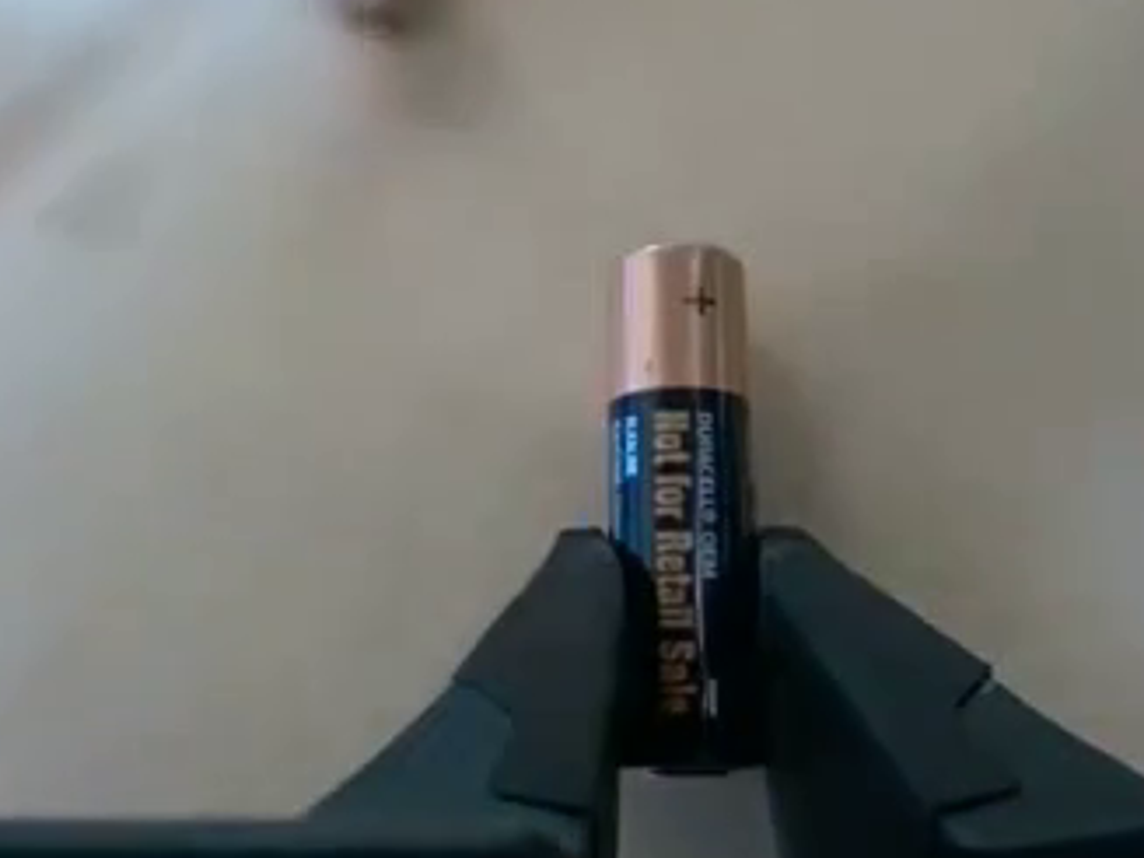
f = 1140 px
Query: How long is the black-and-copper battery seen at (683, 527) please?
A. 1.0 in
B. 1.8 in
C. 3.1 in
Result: B
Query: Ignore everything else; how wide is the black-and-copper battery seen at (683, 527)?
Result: 0.5 in
